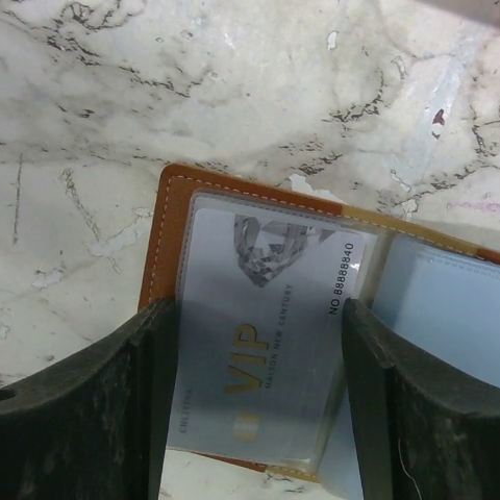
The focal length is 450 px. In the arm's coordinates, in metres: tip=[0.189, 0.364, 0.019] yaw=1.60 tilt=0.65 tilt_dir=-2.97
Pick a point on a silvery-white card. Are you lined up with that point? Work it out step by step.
Silvery-white card: at (272, 260)
Spot straight below the gripper: (261, 309)
Error right in the image ≈ 0.004 m
Error up in the image ≈ 0.017 m
Image right, in the arm's axes = (cos(yaw), sin(yaw)) = (cos(1.60), sin(1.60)) = (-0.029, 1.000)
Image up, in the arm's axes = (-sin(yaw), cos(yaw)) = (-1.000, -0.029)
Move = error right × image right + error up × image up = 0.004 × (-0.029, 1.000) + 0.017 × (-1.000, -0.029) = (-0.017, 0.004) m
Goal = tip + move = (0.189, 0.364) + (-0.017, 0.004) = (0.172, 0.368) m
Distance to move = √((-0.017)² + 0.004²) = 0.017 m
Lined up (within 0.02 m)? 0.017 < 0.02, so yes
